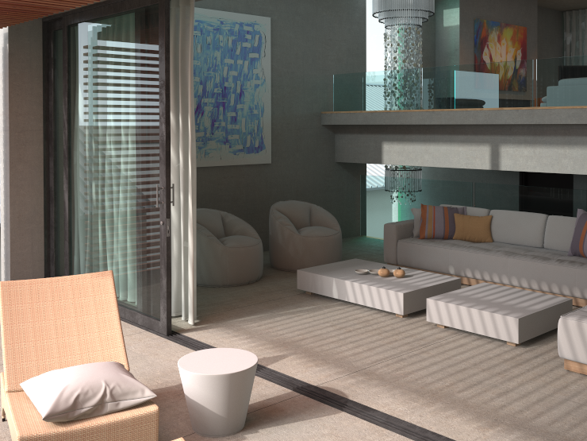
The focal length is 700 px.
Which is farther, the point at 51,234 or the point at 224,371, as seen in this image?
the point at 51,234

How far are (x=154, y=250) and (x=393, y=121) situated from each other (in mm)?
4445

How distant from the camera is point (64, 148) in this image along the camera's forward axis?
7.35 metres

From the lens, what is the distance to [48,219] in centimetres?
789

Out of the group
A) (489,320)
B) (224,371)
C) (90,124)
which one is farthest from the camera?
(90,124)

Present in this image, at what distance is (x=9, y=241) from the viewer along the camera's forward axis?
7.66 m

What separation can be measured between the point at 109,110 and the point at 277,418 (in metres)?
3.49

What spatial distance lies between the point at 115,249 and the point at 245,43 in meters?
3.89

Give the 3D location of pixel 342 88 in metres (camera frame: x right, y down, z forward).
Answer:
(0.73, -1.97, 10.38)

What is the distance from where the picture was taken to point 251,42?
30.9ft

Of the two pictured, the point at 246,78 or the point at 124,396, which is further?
the point at 246,78

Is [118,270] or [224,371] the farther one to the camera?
[118,270]

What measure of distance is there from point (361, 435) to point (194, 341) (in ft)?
6.95

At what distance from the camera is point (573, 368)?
5085mm

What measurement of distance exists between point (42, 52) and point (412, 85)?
15.5 feet

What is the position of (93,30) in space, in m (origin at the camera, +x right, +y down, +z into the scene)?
(-1.96, -1.85, 6.74)

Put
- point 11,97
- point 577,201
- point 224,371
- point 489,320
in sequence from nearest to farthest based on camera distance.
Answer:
1. point 224,371
2. point 489,320
3. point 11,97
4. point 577,201

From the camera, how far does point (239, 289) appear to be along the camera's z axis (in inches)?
305

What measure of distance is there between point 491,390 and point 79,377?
2.63 metres

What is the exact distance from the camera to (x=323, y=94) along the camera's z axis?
10.5 meters

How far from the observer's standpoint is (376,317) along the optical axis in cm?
659

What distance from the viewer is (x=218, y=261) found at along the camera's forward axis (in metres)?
7.78

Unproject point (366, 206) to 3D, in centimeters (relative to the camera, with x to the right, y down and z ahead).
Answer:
(114, -21, 1107)
